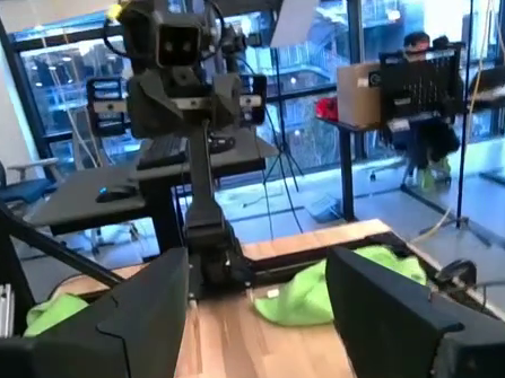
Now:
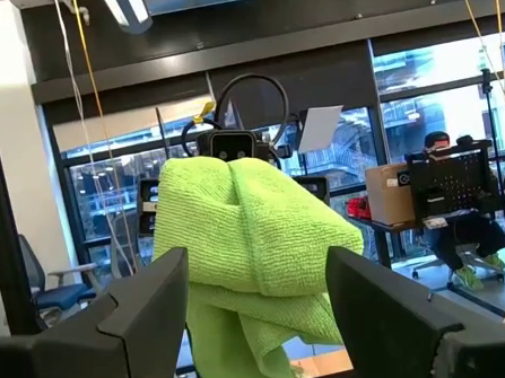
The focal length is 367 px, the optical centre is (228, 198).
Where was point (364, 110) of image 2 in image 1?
[343, 2]
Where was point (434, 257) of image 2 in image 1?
[392, 161]
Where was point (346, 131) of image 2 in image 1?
[322, 29]
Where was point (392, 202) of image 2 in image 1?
[360, 103]
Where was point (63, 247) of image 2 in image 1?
[22, 140]
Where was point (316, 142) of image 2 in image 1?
[290, 39]
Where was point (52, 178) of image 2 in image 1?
[1, 65]
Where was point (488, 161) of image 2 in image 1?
[459, 66]
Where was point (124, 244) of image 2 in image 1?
[87, 139]
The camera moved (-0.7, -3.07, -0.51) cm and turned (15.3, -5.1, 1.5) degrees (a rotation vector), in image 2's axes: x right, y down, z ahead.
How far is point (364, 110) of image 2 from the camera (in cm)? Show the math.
Match in image 1: (343, 2)
Lens distortion: small
Corrected for the turn = (343, 2) rotated by (-15.3, 5.1, -1.5) degrees = (363, 108)
Disparity in y = 108 − 110 = -2 px, too small to triangulate
Depth by eye ≈ 348.6 cm
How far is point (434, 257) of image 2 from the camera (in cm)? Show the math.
Match in image 1: (392, 161)
Lens distortion: small
Corrected for the turn = (392, 161) rotated by (-15.3, 5.1, -1.5) degrees = (435, 255)
Disparity in y = 255 − 257 = -2 px, too small to triangulate
Depth by eye ≈ 335.9 cm
